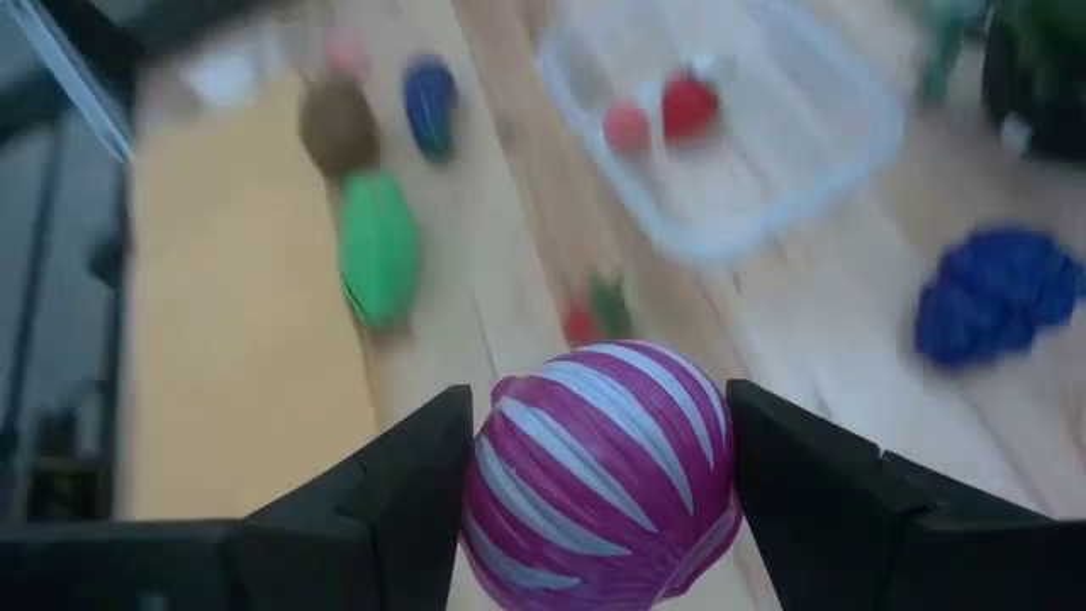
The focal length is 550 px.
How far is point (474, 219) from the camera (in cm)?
35.2
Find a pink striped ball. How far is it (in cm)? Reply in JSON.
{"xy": [604, 516], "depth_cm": 7.9}
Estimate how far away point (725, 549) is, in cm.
9.1
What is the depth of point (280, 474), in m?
0.312
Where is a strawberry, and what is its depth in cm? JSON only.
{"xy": [691, 102], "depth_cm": 30.3}
